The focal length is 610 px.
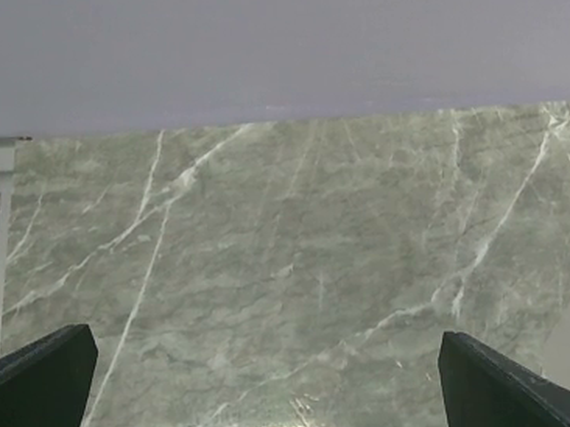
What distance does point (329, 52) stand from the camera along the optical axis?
423 mm

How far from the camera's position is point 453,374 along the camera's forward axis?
0.14 meters

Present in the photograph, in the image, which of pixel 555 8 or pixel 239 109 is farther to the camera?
pixel 239 109

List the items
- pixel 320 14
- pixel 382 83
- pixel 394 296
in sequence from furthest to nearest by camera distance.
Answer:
pixel 382 83 → pixel 394 296 → pixel 320 14

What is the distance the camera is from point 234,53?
418mm

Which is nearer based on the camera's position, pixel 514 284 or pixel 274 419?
pixel 274 419

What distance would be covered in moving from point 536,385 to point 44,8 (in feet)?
1.20

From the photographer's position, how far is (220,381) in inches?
15.96

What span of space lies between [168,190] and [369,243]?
0.506ft

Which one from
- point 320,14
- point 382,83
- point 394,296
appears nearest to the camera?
point 320,14

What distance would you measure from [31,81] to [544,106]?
38.1cm

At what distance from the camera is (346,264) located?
43.4 centimetres

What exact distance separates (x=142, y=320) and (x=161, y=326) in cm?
1.4

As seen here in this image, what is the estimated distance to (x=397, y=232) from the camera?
1.448 ft

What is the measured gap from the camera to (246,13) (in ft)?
1.27

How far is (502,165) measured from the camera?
0.46m

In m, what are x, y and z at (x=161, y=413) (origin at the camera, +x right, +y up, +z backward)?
(-0.083, -0.134, -0.398)

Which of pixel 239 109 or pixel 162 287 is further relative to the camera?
pixel 239 109

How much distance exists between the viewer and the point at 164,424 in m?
0.40

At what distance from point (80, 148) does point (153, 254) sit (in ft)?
0.35

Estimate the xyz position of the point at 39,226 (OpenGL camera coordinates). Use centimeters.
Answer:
(-18.2, -1.0, -45.3)

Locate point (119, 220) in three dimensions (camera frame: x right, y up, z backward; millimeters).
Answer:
(-122, -6, -453)

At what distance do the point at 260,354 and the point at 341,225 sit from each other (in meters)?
0.11
